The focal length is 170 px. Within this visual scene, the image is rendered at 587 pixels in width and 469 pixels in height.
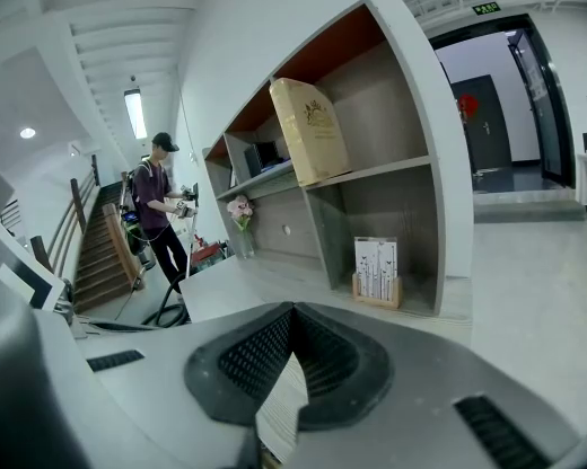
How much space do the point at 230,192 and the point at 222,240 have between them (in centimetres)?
125.8

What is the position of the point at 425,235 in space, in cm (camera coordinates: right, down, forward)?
(29.7, 0.6, 33.1)

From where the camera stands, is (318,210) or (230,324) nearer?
(230,324)

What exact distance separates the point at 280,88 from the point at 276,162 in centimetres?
22.2

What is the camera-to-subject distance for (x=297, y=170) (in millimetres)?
331

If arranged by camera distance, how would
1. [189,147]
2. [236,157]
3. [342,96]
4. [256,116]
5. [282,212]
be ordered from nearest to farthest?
[342,96] → [256,116] → [236,157] → [282,212] → [189,147]

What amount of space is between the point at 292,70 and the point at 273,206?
19.80 inches

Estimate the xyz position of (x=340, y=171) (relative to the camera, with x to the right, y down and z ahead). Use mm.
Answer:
(108, -142, 366)

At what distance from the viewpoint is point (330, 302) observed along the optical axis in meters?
0.391

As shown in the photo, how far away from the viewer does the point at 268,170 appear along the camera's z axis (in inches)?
16.87

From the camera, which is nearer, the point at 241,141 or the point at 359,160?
the point at 359,160

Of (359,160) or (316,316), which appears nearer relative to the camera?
(316,316)

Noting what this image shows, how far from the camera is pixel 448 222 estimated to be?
284 millimetres

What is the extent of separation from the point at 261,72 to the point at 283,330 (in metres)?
0.748

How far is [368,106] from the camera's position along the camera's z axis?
30.2 centimetres

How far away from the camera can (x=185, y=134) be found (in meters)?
1.606

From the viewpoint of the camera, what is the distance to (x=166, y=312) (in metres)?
1.265

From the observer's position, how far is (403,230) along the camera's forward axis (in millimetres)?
365

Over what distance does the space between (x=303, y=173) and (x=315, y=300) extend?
30.5cm

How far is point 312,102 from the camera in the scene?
30.6 cm

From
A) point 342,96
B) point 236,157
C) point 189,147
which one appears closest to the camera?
point 342,96

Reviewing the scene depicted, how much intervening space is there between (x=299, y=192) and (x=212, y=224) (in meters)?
1.652

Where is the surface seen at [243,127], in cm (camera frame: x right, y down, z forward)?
(-18.4, -38.6, 53.7)
